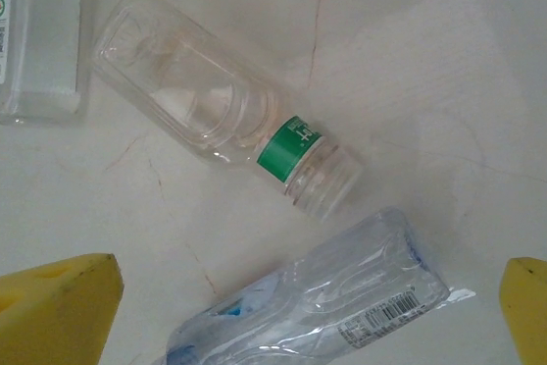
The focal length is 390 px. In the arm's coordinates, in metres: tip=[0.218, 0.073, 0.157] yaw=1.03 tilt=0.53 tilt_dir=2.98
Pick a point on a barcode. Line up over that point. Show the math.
Barcode: at (379, 318)
Spot straight below the gripper: (359, 197)
Offset right in the picture ≈ 0.014 m
Offset up in the picture ≈ -0.050 m
Picture right, in the arm's axes = (cos(yaw), sin(yaw)) = (cos(1.03), sin(1.03)) = (0.515, 0.857)
Picture up, in the arm's axes = (-sin(yaw), cos(yaw)) = (-0.857, 0.515)
Move = offset right × picture right + offset up × picture up = 0.014 × (0.515, 0.857) + (-0.050) × (-0.857, 0.515) = (0.050, -0.014) m
Goal = tip + move = (0.218, 0.073) + (0.050, -0.014) = (0.268, 0.059) m
Length of the move = √(0.050² + (-0.014)²) = 0.052 m
Lined up to begin with (within 0.02 m)? 0.052 ≥ 0.02, so no
